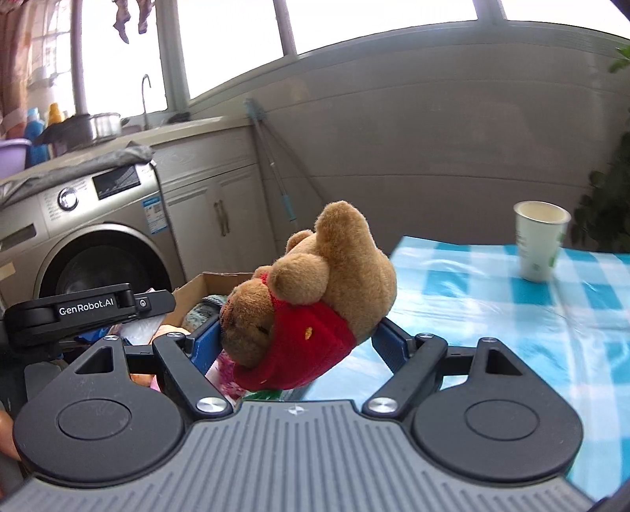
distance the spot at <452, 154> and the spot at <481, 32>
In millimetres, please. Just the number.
400

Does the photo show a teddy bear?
Yes

